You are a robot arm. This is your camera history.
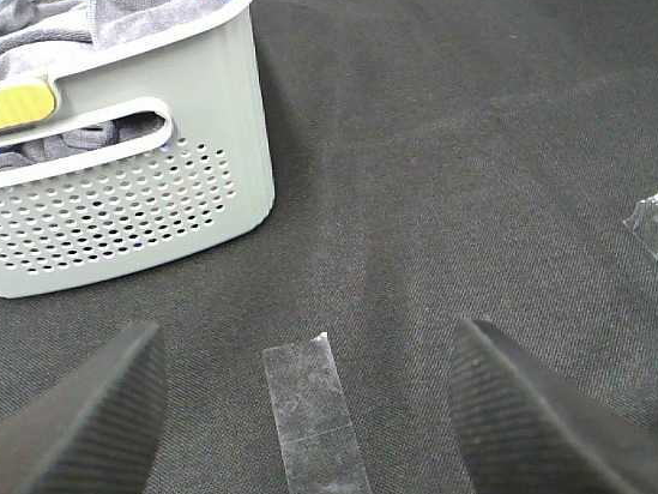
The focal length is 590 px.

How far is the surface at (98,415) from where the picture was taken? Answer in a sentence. The surface at (98,415) appears at a camera distance of 8.7 cm.
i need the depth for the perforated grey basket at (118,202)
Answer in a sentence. Looking through the camera, the perforated grey basket at (118,202) is about 37.0 cm away.
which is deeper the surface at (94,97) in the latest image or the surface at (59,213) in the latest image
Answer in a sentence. Between the surface at (94,97) in the latest image and the surface at (59,213) in the latest image, the greater distance from the camera belongs to the surface at (59,213) in the latest image.
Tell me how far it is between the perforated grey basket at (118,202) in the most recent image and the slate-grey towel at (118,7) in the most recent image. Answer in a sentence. The segment joining the perforated grey basket at (118,202) in the most recent image and the slate-grey towel at (118,7) in the most recent image has a length of 15.7 cm.
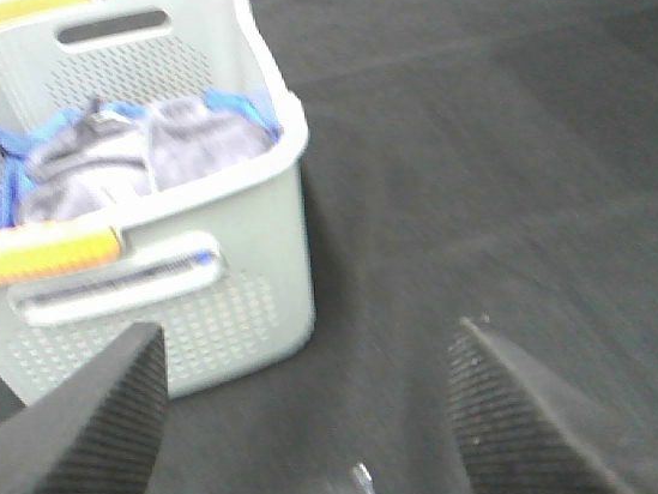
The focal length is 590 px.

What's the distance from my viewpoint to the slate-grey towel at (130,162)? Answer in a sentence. The camera's distance to the slate-grey towel at (130,162) comes out to 46.5 cm.
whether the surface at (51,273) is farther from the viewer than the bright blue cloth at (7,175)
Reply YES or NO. NO
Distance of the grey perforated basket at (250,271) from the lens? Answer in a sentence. The camera depth at the grey perforated basket at (250,271) is 37.7 cm.
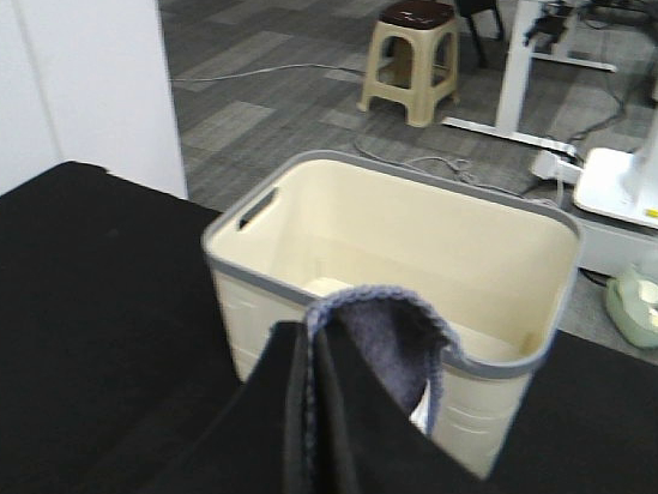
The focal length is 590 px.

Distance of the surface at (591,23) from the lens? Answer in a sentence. The distance from the camera to the surface at (591,23) is 359.5 cm.
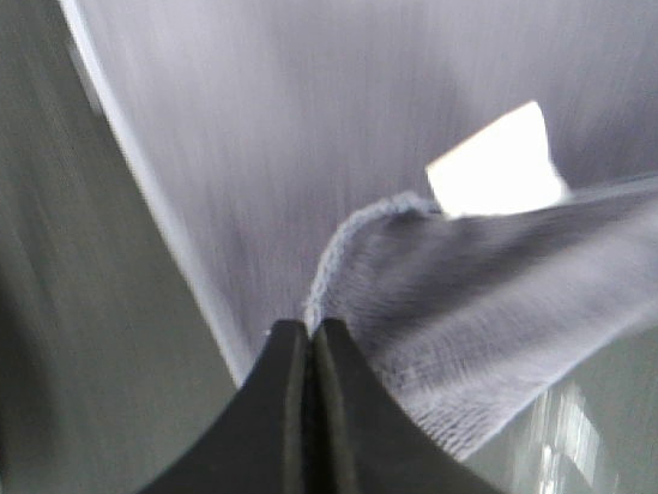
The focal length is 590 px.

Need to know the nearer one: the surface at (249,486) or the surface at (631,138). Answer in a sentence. Between the surface at (249,486) and the surface at (631,138), the one more in the foreground is the surface at (249,486).
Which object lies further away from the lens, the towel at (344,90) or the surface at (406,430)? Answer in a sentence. Of the towel at (344,90) and the surface at (406,430), the one with the larger depth is the towel at (344,90).
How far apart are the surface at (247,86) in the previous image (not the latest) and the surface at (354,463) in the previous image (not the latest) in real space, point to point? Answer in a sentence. The actual distance between the surface at (247,86) in the previous image (not the latest) and the surface at (354,463) in the previous image (not the latest) is close to 300.7 cm.
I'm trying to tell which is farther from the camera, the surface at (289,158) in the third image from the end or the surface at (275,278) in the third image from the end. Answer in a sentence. Checking the surface at (289,158) in the third image from the end against the surface at (275,278) in the third image from the end, the farther from the camera turns out to be the surface at (275,278) in the third image from the end.
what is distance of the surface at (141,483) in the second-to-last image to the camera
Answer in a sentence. From the lens, the surface at (141,483) in the second-to-last image is about 62.5 cm away.
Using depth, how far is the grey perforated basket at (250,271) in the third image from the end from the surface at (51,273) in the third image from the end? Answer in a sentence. The segment joining the grey perforated basket at (250,271) in the third image from the end and the surface at (51,273) in the third image from the end has a length of 11.6 cm.
